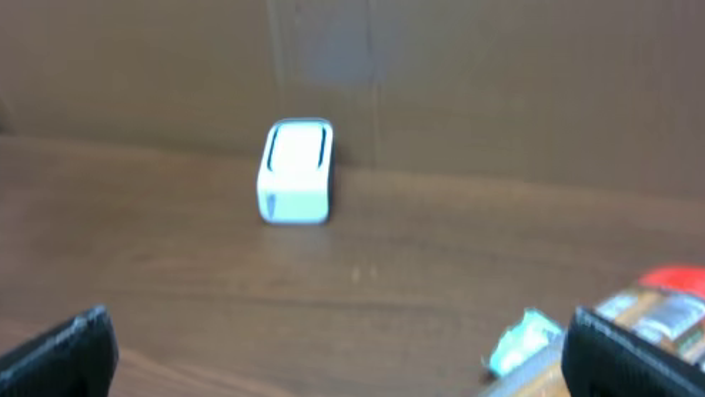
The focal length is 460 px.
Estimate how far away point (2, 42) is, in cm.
85.1
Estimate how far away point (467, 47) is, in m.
0.583
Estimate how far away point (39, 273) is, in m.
0.555
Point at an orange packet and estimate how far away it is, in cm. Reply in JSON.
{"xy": [662, 320], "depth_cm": 33.3}
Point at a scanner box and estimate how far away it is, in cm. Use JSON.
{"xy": [298, 172], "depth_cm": 58.3}
